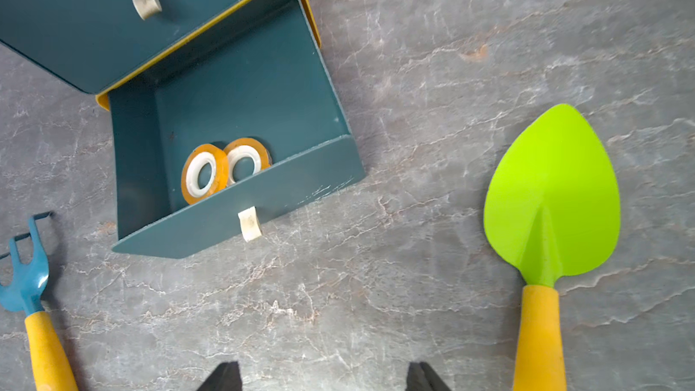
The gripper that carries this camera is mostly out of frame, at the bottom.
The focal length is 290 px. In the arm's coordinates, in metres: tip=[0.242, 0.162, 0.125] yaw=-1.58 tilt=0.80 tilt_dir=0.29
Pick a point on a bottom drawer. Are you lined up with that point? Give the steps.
Bottom drawer: at (297, 191)
Where the gripper would land if lowered straight down: (368, 345)
Error right in the picture ≈ -0.044 m
Error up in the picture ≈ 0.100 m
Picture right, in the arm's axes = (cos(yaw), sin(yaw)) = (cos(-1.58), sin(-1.58)) = (-0.009, -1.000)
Picture up, in the arm's axes = (-sin(yaw), cos(yaw)) = (1.000, -0.009)
Move = error right × picture right + error up × picture up = -0.044 × (-0.009, -1.000) + 0.100 × (1.000, -0.009) = (0.100, 0.043) m
Target = tip + move = (0.242, 0.162) + (0.100, 0.043) = (0.342, 0.205) m
Distance to move = √(0.100² + 0.043²) = 0.109 m
Lined up (within 0.02 m)? 0.109 ≥ 0.02, so no
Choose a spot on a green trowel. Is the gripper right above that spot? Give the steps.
Green trowel: at (552, 200)
Where the gripper would land if lowered straight down: (368, 345)
Error right in the picture ≈ 0.122 m
Error up in the picture ≈ 0.086 m
Picture right, in the arm's axes = (cos(yaw), sin(yaw)) = (cos(-1.58), sin(-1.58)) = (-0.009, -1.000)
Picture up, in the arm's axes = (-sin(yaw), cos(yaw)) = (1.000, -0.009)
Move = error right × picture right + error up × picture up = 0.122 × (-0.009, -1.000) + 0.086 × (1.000, -0.009) = (0.085, -0.123) m
Target = tip + move = (0.242, 0.162) + (0.085, -0.123) = (0.327, 0.039) m
Distance to move = √(0.085² + (-0.123)²) = 0.150 m
Lined up (within 0.02 m)? 0.150 ≥ 0.02, so no
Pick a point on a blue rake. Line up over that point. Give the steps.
Blue rake: at (26, 279)
Where the gripper would land if lowered straight down: (368, 345)
Error right in the picture ≈ -0.333 m
Error up in the picture ≈ 0.045 m
Picture right, in the arm's axes = (cos(yaw), sin(yaw)) = (cos(-1.58), sin(-1.58)) = (-0.009, -1.000)
Picture up, in the arm's axes = (-sin(yaw), cos(yaw)) = (1.000, -0.009)
Move = error right × picture right + error up × picture up = -0.333 × (-0.009, -1.000) + 0.045 × (1.000, -0.009) = (0.048, 0.333) m
Target = tip + move = (0.242, 0.162) + (0.048, 0.333) = (0.290, 0.495) m
Distance to move = √(0.048² + 0.333²) = 0.336 m
Lined up before the move (within 0.02 m)? 0.336 ≥ 0.02, so no
